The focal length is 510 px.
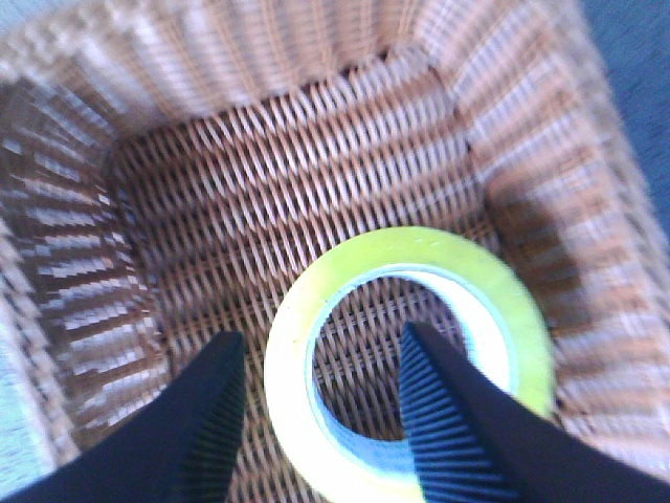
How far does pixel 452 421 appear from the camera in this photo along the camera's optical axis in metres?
0.076

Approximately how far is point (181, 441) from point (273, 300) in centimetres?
18.0

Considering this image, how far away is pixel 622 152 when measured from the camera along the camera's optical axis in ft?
0.646

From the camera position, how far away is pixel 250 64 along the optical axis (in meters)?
0.233

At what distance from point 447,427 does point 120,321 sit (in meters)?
0.190

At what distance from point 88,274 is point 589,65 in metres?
0.223

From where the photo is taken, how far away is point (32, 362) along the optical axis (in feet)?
0.638

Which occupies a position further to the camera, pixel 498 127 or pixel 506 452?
pixel 498 127

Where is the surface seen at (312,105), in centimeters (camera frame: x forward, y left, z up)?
(25.8, 1.2, 6.2)

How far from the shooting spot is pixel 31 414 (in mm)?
193

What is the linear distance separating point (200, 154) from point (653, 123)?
24.0 centimetres

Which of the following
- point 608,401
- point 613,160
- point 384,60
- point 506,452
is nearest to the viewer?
point 506,452

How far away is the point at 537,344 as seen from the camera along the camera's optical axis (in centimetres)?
21.3

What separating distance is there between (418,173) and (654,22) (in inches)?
6.26

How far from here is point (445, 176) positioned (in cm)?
25.7

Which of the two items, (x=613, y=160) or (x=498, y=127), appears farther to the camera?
(x=498, y=127)

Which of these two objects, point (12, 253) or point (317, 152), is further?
point (317, 152)

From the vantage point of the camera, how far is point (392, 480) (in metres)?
0.200

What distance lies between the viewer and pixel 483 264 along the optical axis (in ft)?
0.697

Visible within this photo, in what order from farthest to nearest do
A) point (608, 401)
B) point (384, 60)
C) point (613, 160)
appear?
point (384, 60) > point (608, 401) > point (613, 160)

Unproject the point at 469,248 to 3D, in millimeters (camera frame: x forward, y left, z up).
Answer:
(213, -55, -9)

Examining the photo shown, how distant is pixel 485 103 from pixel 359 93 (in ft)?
0.203

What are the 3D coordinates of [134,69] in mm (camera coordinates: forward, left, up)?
(216, 84, 66)
